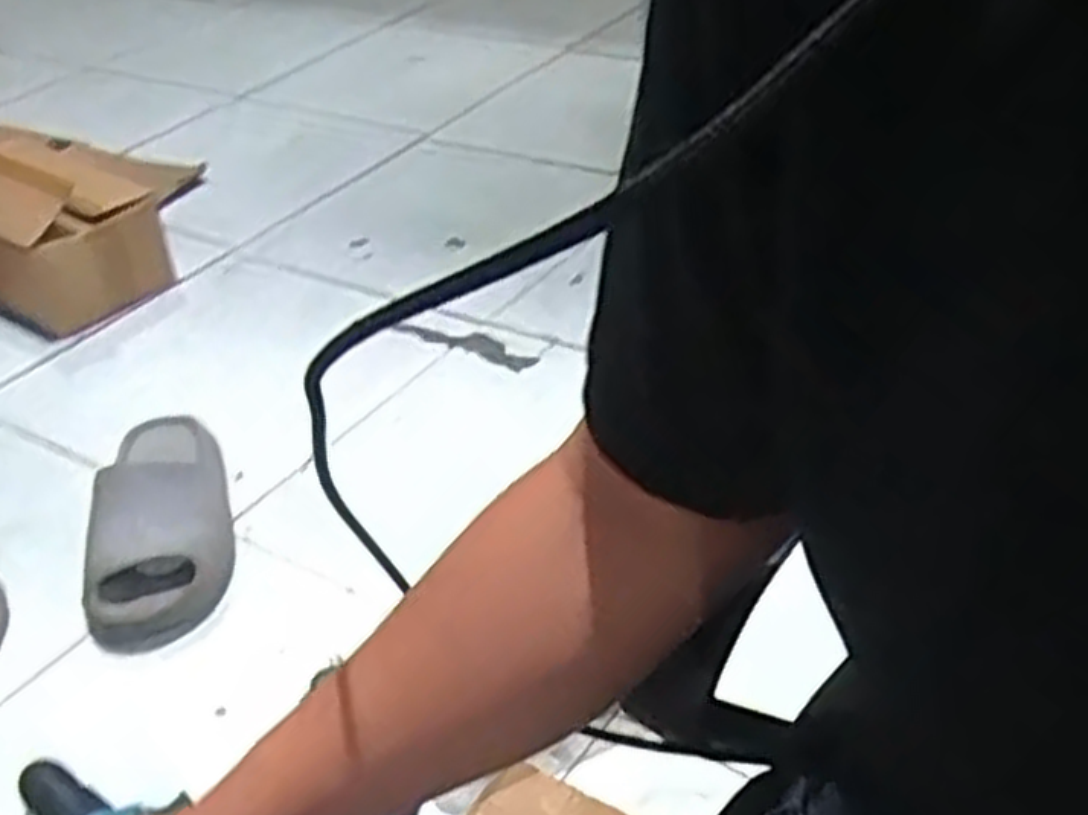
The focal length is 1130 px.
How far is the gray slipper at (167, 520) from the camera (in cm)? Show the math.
Opposite edges: (157, 418), (157, 649)
Actual size across the line of sight ≈ 20.1 cm
Apparent size = 649 − 418 = 231 px
Depth = focal length × actual size / apparent size = 1130 × 20.1 / 231 = 98.3 cm
